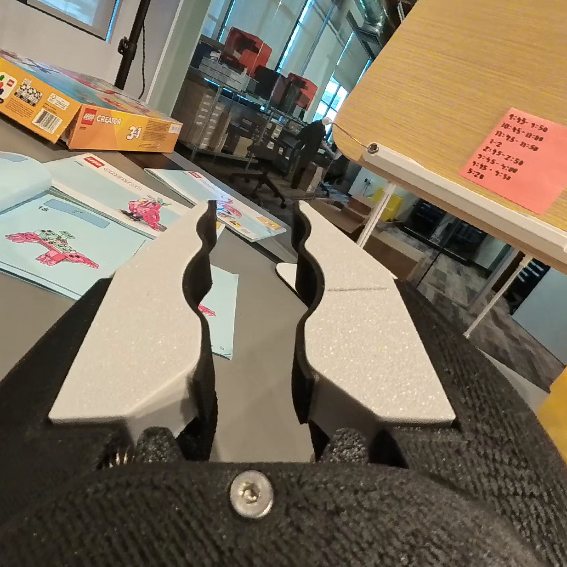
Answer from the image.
What distance is the orange Lego box at column 62, row 107 from the camera at? -> 40.1cm
What distance is pixel column 153, row 114 from the camera at? -> 57.2cm
What distance is the tilted wooden board at column 506, row 65 from the camera at? -> 35.3cm
What distance is pixel column 400, row 71 from the camera at? -> 39.2cm
What distance is pixel column 173, row 83 from the camera at? -> 325.2cm
